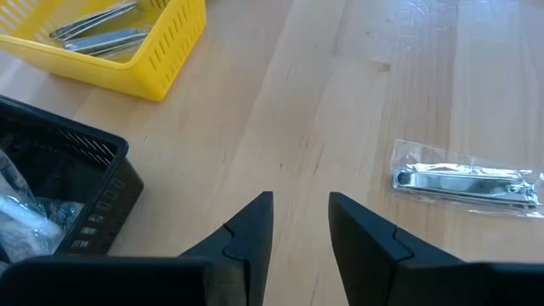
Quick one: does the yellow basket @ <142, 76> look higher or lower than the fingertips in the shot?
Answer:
higher
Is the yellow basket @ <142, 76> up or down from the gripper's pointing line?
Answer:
up
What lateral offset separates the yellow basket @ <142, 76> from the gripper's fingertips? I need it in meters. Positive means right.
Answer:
-0.096
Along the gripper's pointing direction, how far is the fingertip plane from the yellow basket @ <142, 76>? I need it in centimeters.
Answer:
8.7
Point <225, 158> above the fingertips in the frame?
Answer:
yes
